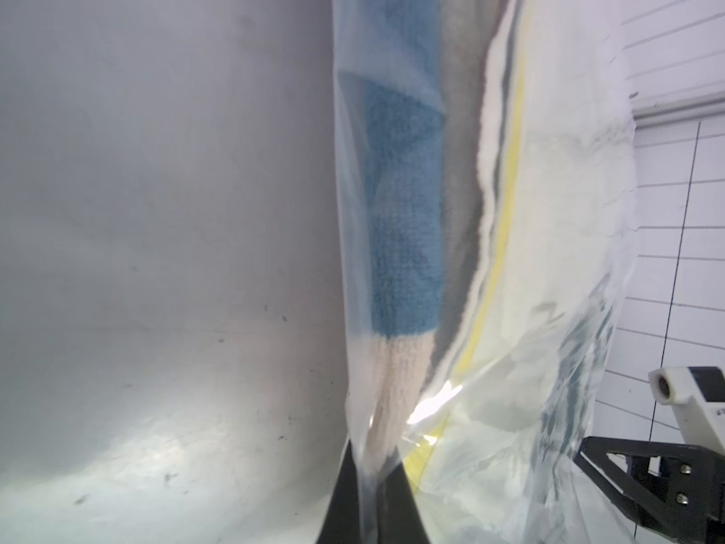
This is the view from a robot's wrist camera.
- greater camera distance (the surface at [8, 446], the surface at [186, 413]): The surface at [186, 413]
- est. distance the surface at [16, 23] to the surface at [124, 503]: 0.13 metres
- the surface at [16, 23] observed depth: 0.07 metres
